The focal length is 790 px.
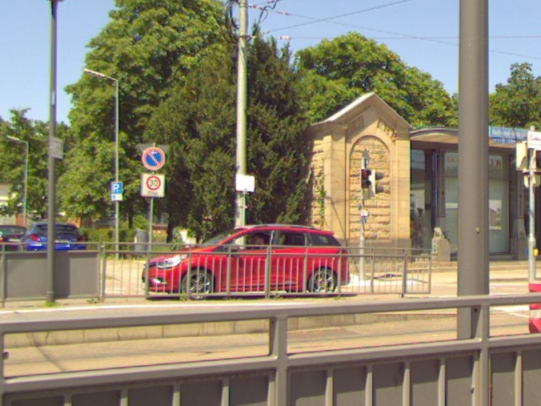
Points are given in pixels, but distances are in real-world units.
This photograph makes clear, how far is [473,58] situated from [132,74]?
3626 cm

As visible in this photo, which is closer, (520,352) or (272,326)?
(520,352)

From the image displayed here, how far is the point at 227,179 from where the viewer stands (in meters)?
23.7

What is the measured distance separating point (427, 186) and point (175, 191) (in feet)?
27.6

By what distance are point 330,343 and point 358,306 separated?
2.57 meters

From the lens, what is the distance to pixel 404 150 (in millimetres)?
25011

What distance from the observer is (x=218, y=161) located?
23388mm

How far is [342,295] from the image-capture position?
1398cm

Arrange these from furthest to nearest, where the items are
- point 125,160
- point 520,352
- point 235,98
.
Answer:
point 125,160 > point 235,98 > point 520,352

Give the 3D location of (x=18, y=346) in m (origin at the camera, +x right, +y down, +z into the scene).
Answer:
(-2.90, 1.61, 9.73)

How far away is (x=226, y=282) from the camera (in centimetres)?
1562

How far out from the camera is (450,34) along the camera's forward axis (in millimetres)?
2610

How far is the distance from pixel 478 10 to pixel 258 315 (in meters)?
9.02

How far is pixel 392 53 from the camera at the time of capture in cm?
4530

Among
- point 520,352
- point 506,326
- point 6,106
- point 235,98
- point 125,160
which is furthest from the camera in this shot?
point 6,106

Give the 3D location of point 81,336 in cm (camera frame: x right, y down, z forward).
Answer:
(-233, 162, 1030)

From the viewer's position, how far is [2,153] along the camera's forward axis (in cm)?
6411

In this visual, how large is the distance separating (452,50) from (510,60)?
39722 mm

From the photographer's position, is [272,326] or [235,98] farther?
[235,98]

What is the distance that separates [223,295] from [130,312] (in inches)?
122

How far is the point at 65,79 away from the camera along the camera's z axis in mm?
43829

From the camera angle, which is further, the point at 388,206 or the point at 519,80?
the point at 519,80

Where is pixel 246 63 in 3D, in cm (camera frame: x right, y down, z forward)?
(-67, -409, 2455)
